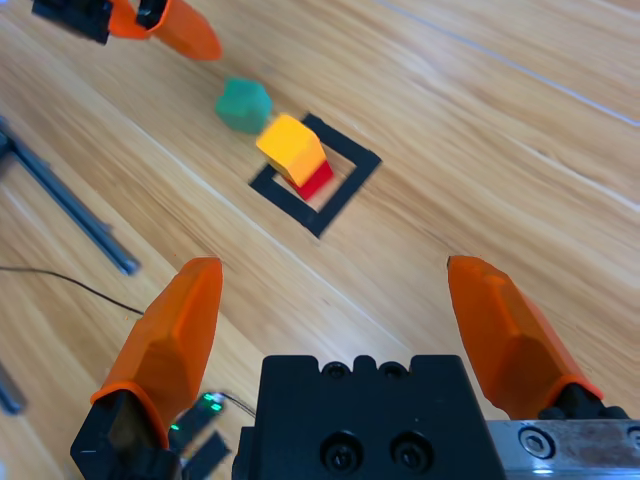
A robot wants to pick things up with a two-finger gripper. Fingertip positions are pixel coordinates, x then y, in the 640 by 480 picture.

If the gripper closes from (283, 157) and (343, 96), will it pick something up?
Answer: No

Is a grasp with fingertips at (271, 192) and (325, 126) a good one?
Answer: Yes

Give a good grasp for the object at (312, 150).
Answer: [[275, 186], [314, 127]]

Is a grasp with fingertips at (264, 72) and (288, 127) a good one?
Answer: No

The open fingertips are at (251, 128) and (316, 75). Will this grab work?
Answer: No

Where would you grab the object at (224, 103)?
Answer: [[217, 140], [279, 86]]

